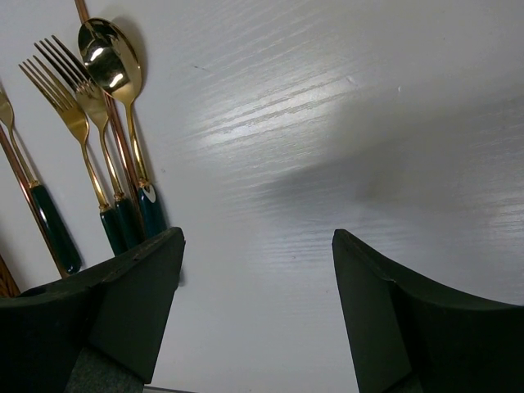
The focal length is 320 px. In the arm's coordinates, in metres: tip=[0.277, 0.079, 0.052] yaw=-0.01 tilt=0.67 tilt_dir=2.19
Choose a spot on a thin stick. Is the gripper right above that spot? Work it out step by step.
Thin stick: at (119, 139)
Where the gripper would land: (288, 206)
Error right in the picture ≈ -0.120 m
Error up in the picture ≈ 0.030 m
Picture right, in the arm's axes = (cos(yaw), sin(yaw)) = (cos(-0.01), sin(-0.01)) = (1.000, -0.010)
Picture up, in the arm's axes = (-sin(yaw), cos(yaw)) = (0.010, 1.000)
Move = error right × picture right + error up × picture up = -0.120 × (1.000, -0.010) + 0.030 × (0.010, 1.000) = (-0.120, 0.031) m
Target = tip + move = (0.277, 0.079) + (-0.120, 0.031) = (0.157, 0.110) m
Length of the move = √((-0.120)² + 0.031²) = 0.124 m
Lined up (within 0.02 m)? 0.124 ≥ 0.02, so no
